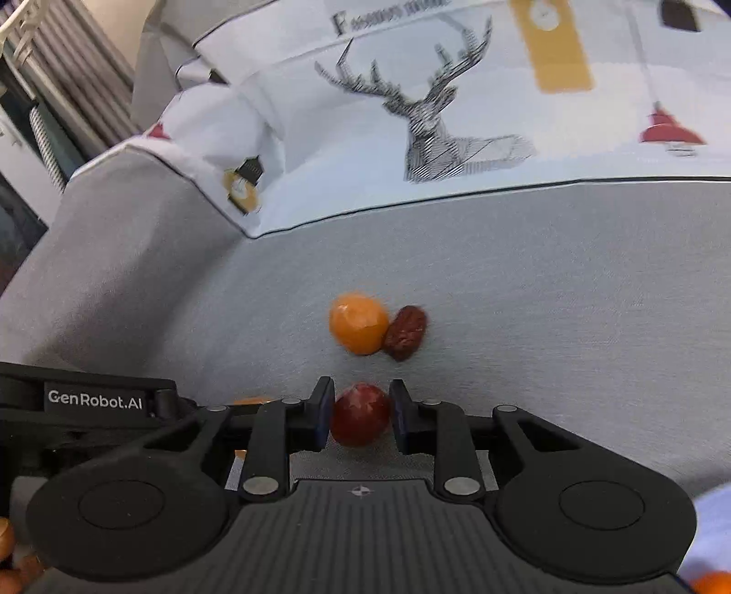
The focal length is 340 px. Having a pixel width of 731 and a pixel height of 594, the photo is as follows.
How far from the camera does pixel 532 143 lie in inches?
9.98

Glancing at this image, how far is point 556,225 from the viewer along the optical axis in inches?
7.88

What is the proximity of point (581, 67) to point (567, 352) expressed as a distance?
0.927ft

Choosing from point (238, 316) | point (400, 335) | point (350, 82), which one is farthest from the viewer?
point (350, 82)

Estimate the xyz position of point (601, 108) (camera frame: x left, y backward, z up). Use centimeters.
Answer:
(-22.6, -22.2, 18.6)

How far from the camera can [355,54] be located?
0.954 ft

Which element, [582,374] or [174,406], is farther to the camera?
[582,374]

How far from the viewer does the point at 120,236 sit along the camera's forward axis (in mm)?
232

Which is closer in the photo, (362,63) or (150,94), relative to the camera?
(362,63)

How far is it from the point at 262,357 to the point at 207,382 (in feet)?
0.194

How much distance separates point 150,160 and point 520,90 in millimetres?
360

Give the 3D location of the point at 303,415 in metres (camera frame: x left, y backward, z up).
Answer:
(0.018, -0.100, -0.033)

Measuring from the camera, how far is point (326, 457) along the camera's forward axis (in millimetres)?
178

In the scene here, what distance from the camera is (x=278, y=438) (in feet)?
0.250

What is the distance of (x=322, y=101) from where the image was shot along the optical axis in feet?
1.070

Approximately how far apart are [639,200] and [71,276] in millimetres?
436

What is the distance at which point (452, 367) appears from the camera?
0.180 metres

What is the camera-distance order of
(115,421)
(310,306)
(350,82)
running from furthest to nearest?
(350,82) → (310,306) → (115,421)

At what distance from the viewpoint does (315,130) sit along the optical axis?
13.78 inches

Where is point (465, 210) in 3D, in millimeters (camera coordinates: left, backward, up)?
(-78, -243, 72)

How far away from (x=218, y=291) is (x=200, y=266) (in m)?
0.031

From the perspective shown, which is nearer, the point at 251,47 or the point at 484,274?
the point at 484,274

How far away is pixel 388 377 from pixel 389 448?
0.042m
